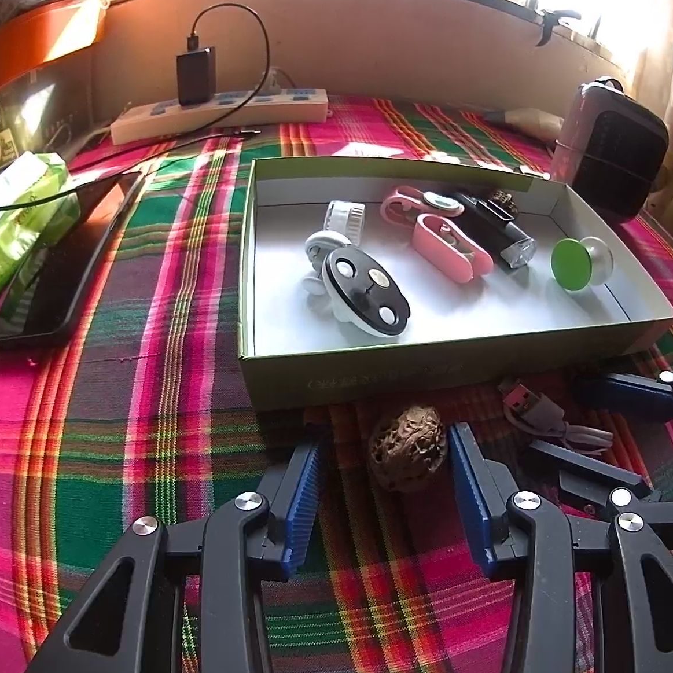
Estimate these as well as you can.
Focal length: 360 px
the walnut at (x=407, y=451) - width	2.8 centimetres
